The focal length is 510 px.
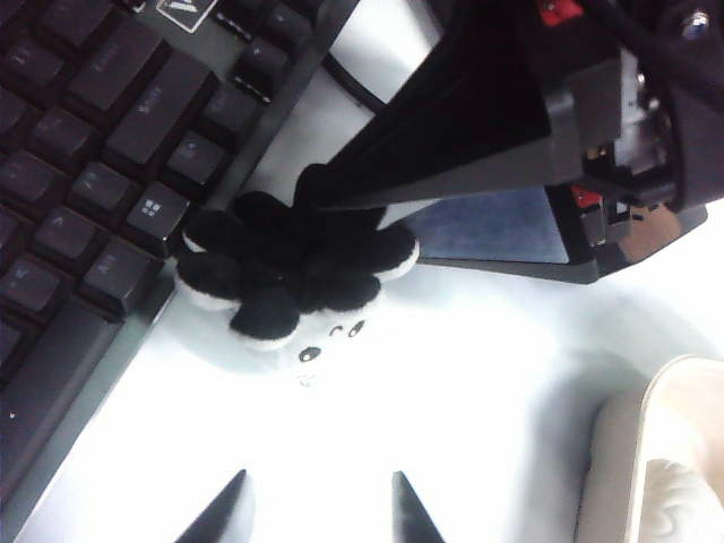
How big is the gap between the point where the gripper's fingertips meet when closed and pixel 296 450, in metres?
0.121

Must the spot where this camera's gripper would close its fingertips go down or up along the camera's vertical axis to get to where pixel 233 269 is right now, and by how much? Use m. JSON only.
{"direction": "up", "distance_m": 0.039}

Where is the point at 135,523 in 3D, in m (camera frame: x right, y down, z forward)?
(-0.085, 0.090, 0.185)

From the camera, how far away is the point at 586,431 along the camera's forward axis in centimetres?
26.1

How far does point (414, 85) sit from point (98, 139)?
4.15 inches

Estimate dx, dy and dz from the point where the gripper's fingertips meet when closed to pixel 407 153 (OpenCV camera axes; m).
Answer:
(0.019, -0.071, 0.047)

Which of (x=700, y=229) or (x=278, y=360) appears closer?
(x=278, y=360)

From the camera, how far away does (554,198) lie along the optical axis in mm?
187

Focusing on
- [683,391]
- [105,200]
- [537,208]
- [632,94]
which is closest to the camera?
[632,94]

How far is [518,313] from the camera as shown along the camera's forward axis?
0.859 feet

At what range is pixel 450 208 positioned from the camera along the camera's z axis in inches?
7.76

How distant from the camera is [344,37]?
0.261 meters

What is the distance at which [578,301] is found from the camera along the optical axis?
0.277 meters

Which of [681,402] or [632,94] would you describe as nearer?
[632,94]

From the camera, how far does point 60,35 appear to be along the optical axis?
0.552 feet

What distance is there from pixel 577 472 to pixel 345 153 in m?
0.199

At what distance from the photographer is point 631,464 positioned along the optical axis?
0.701 feet

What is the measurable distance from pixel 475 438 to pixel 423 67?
0.554 ft

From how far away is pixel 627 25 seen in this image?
0.096 m

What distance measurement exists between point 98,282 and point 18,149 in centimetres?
4.7

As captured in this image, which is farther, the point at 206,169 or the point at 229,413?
the point at 229,413

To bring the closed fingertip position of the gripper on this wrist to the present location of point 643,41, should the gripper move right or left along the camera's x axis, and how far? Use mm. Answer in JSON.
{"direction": "right", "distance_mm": 60}

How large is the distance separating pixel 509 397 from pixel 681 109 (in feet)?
0.538

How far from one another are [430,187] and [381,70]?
152mm

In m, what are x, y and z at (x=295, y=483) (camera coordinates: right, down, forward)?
(-0.030, 0.084, 0.206)

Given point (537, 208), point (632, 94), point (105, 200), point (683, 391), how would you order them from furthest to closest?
point (683, 391) > point (537, 208) > point (105, 200) > point (632, 94)

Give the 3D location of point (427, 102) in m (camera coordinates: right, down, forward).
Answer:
(0.015, -0.047, 0.142)
